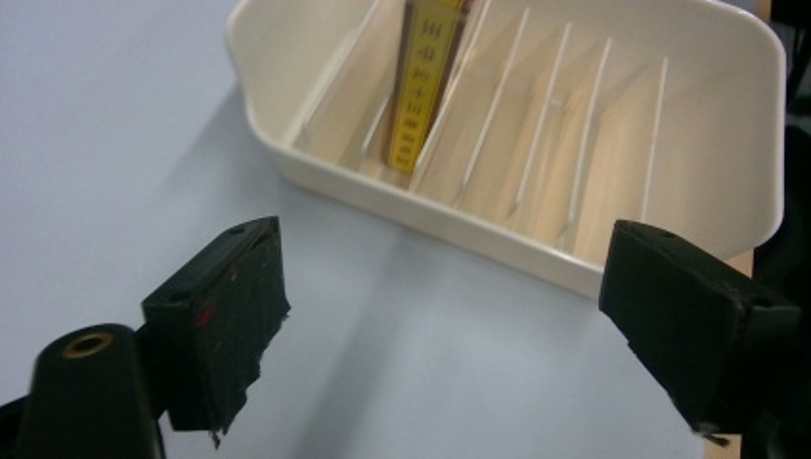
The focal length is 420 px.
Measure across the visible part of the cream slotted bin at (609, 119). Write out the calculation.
Physical size ≈ 22.0 cm
Edge pixels: (268, 148), (781, 148)
Apparent size = 781 - 268 = 513 px
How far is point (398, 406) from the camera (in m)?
0.20
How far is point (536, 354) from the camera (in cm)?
22.0
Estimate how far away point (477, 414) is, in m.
0.21
